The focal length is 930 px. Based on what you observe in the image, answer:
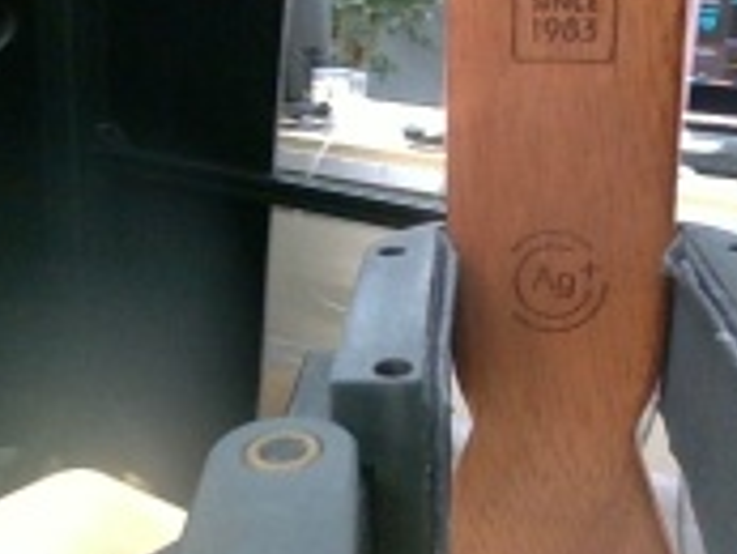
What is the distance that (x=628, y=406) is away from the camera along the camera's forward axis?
0.09m

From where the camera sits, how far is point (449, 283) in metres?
0.09

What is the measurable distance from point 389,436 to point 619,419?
0.03 m

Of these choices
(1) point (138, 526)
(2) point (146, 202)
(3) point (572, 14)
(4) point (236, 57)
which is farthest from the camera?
(2) point (146, 202)

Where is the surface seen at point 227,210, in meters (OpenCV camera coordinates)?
(-0.223, -0.109, 1.552)

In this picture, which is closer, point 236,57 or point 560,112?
point 560,112

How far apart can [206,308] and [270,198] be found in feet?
0.92

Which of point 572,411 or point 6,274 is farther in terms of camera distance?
point 6,274

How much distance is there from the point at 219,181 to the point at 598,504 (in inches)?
56.66

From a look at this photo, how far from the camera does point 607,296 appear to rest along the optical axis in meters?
0.09

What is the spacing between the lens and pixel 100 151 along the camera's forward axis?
1.63 meters

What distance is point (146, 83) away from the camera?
1.60 meters

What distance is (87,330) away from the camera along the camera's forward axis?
1.69 metres

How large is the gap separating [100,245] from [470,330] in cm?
164.6

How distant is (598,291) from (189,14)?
1531 mm

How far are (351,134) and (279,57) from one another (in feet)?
1.39

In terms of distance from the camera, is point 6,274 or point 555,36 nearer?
point 555,36

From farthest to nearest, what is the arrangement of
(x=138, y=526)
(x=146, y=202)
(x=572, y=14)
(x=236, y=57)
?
(x=146, y=202) > (x=236, y=57) > (x=138, y=526) > (x=572, y=14)

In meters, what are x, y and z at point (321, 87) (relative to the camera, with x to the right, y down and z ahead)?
(-0.104, -0.451, 2.216)

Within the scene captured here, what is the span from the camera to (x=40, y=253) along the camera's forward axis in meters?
1.72

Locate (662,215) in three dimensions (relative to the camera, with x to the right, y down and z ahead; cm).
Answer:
(2.8, -0.6, 8.4)

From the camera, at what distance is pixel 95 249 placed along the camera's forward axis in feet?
5.45

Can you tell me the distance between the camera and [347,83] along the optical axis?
2293mm
